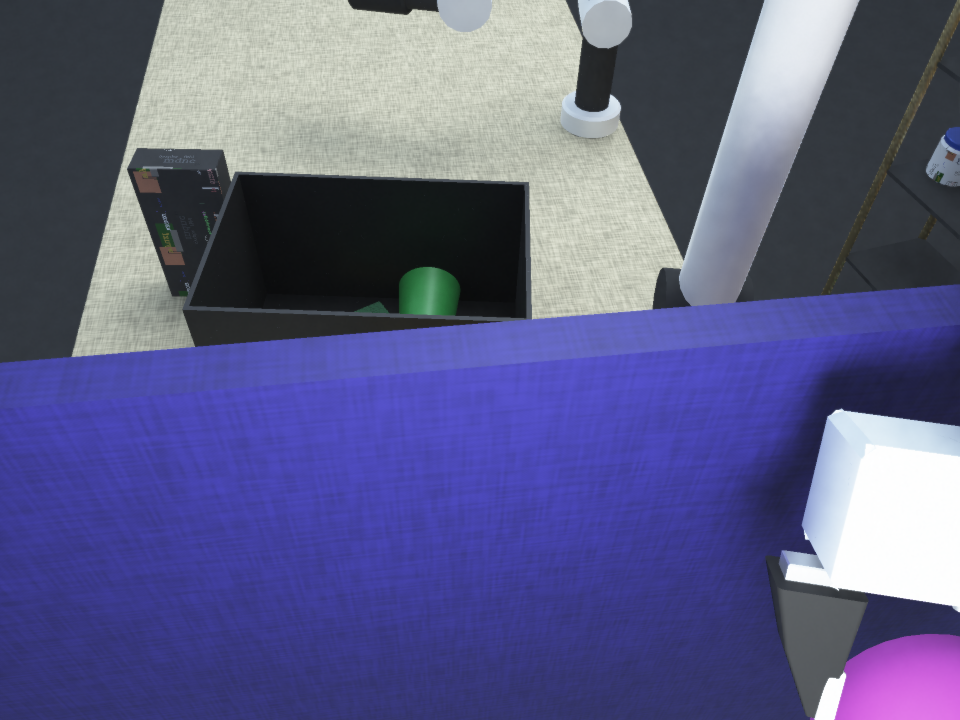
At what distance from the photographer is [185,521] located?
0.32 meters

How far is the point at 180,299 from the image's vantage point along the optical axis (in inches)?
37.32

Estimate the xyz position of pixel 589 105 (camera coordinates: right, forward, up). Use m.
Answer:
(0.156, 1.165, 0.363)

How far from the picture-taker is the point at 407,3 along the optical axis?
3.287 ft

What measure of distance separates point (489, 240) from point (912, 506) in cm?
67.8

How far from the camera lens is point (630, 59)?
3.21 meters

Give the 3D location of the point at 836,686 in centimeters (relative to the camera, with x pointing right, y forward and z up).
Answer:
(11.9, 27.3, -10.9)

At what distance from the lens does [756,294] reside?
232.8 centimetres

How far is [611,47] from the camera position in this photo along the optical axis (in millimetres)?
1103

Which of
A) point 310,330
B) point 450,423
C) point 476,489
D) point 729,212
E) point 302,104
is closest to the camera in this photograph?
point 450,423

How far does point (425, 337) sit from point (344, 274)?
26.24 inches

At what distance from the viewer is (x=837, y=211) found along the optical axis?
2593 mm

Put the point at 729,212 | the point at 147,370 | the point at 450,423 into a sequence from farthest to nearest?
the point at 729,212 > the point at 450,423 > the point at 147,370

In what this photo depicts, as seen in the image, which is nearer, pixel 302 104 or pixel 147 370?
pixel 147 370

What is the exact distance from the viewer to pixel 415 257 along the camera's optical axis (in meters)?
0.91

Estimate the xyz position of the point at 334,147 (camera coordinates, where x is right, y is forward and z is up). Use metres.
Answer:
(-0.207, 1.159, 0.302)

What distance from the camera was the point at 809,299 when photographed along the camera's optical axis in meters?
0.30

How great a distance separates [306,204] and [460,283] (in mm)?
193

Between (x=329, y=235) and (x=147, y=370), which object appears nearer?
(x=147, y=370)

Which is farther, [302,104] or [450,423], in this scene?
[302,104]

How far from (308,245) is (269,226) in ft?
0.15

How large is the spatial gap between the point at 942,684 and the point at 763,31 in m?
0.39

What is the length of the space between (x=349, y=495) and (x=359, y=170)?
87.1cm
